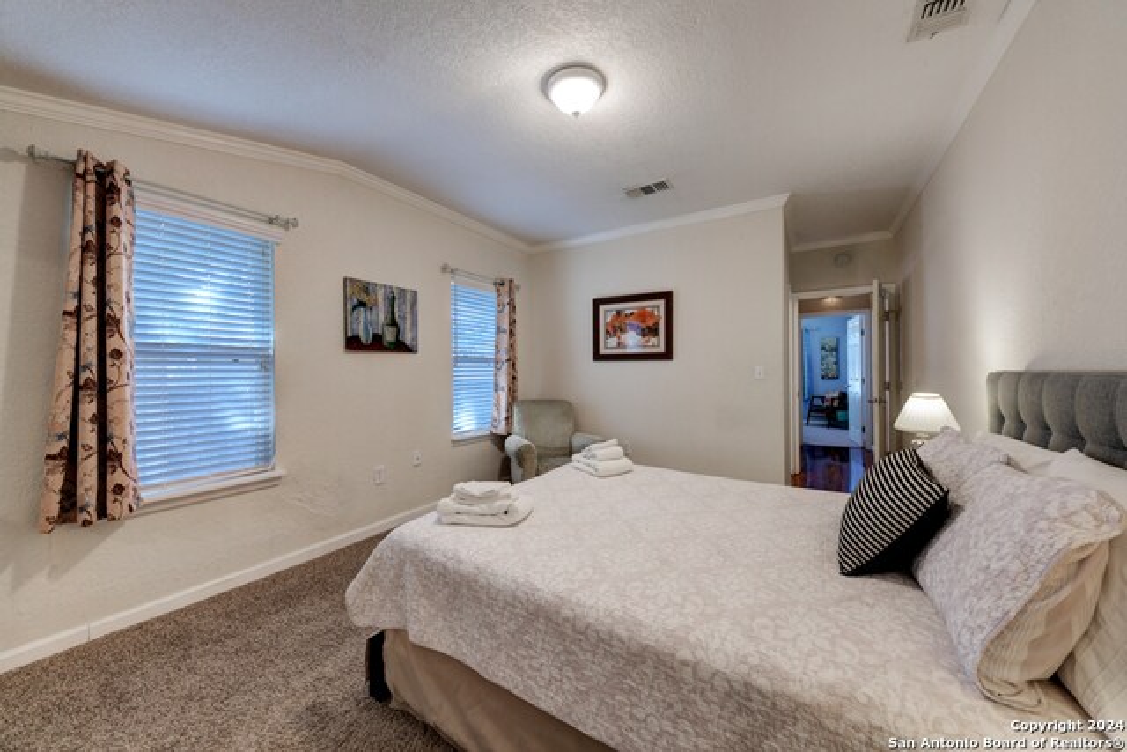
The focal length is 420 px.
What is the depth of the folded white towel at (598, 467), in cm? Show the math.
Opposite edges: (571, 465), (634, 465)
True size ≈ 34.5 cm
Size in pixels = 634 - 571 = 63 px
Distance = focal length × true size / size in pixels = 420 × 34.5 / 63 = 230.0 cm
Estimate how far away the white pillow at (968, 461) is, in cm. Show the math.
Opposite edges: (950, 499), (1007, 453)
True size ≈ 22.0 cm
Size in pixels = √((1007 - 950)² + (499 - 453)²) = 73 px
Distance = focal length × true size / size in pixels = 420 × 22.0 / 73 = 126.6 cm
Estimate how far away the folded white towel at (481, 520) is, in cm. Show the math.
Opposite edges: (436, 514), (531, 512)
True size ≈ 35.3 cm
Size in pixels = √((531 - 436)² + (514 - 512)²) = 95 px
Distance = focal length × true size / size in pixels = 420 × 35.3 / 95 = 156.1 cm
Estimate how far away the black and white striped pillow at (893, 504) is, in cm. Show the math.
Opposite edges: (922, 460), (841, 574)
True size ≈ 38.3 cm
Size in pixels = √((922 - 841)² + (574 - 460)²) = 140 px
Distance = focal length × true size / size in pixels = 420 × 38.3 / 140 = 114.9 cm
